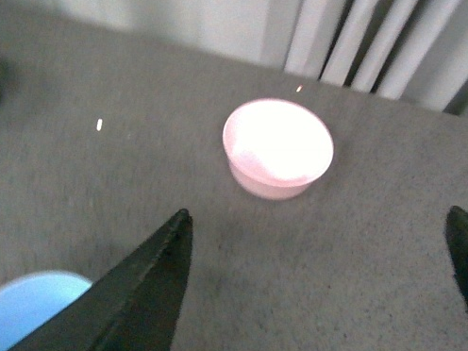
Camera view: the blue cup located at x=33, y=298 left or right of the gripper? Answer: Left
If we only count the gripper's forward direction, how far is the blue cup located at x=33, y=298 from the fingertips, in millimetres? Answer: Roughly 70 mm
